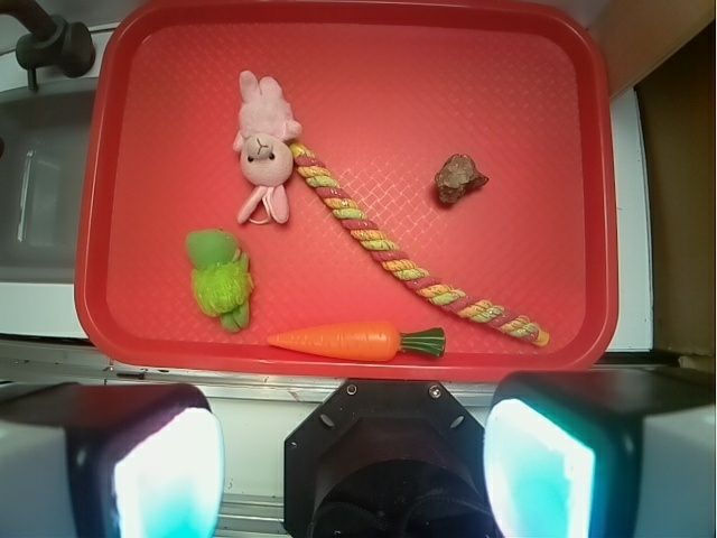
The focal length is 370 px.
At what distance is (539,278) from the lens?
0.936 feet

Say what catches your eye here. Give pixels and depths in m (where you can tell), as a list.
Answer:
- rock (459, 178): 0.268 m
- pink plush bunny (266, 146): 0.270 m
- orange carrot (355, 341): 0.263 m
- braided rope (409, 269)
- green-yellow plush turtle (216, 280): 0.266 m
- red tray (347, 77): 0.300 m

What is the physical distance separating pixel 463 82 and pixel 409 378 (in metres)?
0.243

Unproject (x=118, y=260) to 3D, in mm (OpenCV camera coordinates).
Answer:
(-179, -11, 291)

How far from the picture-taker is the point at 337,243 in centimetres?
28.7

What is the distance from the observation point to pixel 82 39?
11.52 inches

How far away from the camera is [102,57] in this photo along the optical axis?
308mm

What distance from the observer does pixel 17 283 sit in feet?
0.994

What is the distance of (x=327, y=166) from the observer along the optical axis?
294 mm

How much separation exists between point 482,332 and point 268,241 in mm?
179

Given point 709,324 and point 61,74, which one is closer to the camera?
point 709,324

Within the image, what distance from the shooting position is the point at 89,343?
0.297m

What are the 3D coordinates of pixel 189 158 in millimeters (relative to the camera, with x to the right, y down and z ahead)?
(-123, -94, 296)

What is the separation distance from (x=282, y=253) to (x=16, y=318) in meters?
0.247

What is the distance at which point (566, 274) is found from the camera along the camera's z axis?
0.285m

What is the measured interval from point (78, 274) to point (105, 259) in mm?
23
